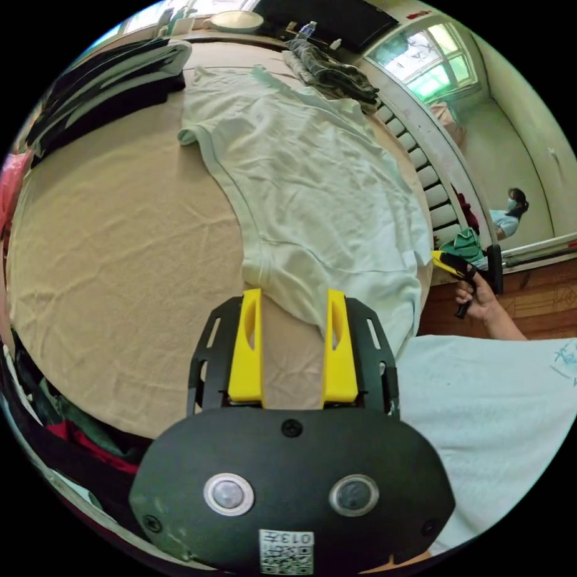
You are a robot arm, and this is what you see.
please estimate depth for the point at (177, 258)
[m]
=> Relative to the camera, the point at (177, 258) sits at a depth of 0.175m.
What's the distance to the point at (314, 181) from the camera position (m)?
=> The scene depth at the point at (314, 181) is 0.281m.
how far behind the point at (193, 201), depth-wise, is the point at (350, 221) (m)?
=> With the point at (193, 201) set to zero depth, the point at (350, 221) sits at 0.111m.
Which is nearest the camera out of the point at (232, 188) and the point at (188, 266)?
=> Measured from the camera, the closer of the point at (232, 188) and the point at (188, 266) is the point at (188, 266).
